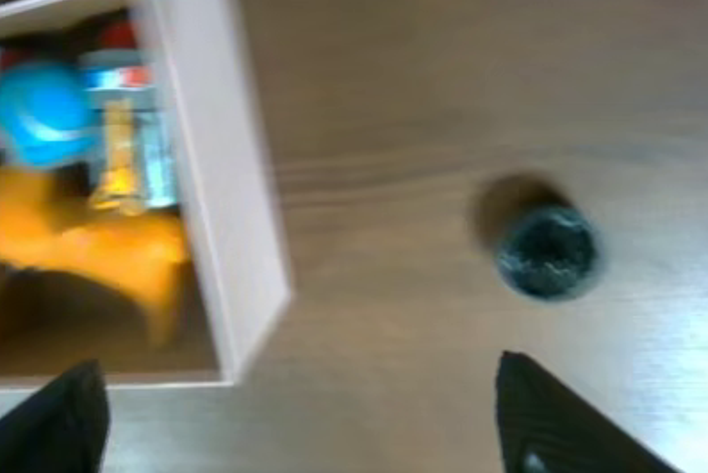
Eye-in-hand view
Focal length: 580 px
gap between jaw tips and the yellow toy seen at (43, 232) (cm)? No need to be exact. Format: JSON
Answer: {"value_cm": 26}
